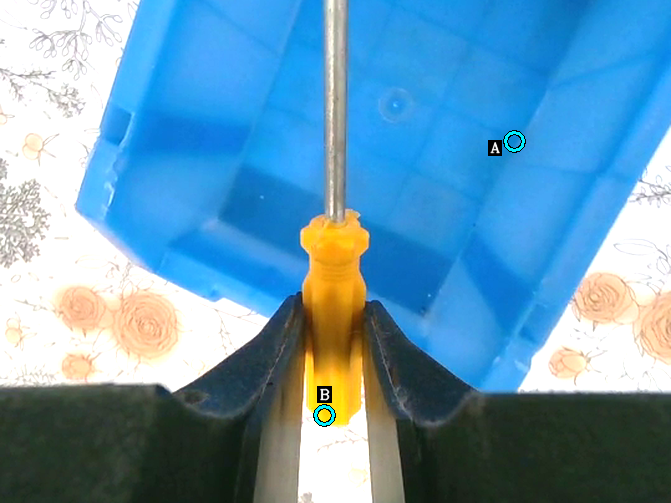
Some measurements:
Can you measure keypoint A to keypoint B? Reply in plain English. The direct distance between keypoint A and keypoint B works out to 16.5 cm.
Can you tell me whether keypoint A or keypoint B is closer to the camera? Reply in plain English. Between keypoint A and keypoint B, the one more in the foreground is keypoint B.
